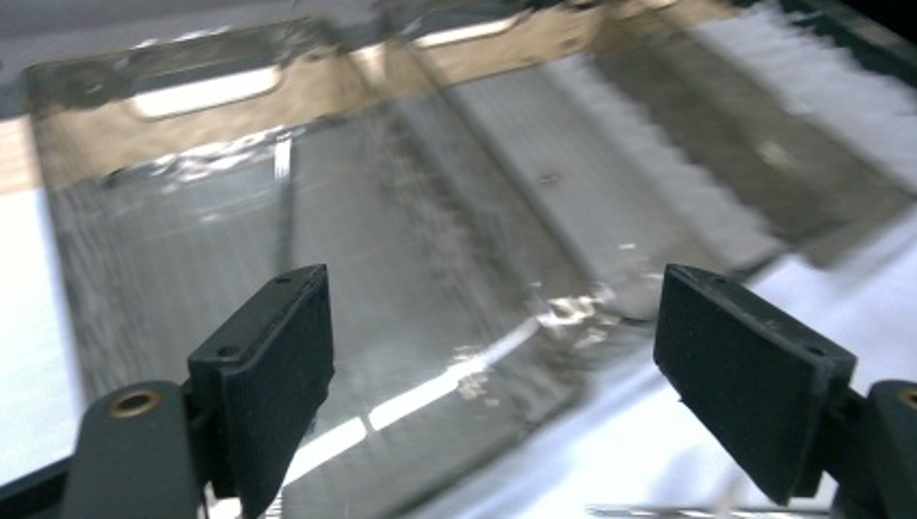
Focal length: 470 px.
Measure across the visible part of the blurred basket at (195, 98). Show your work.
Actual size ≈ 18.8 cm
Edges: (72, 314), (542, 229)
Apparent size = √((542 - 72)² + (314 - 229)²) = 478 px
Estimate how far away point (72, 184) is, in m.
0.219
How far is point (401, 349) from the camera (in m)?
0.247
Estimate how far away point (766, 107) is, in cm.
30.3
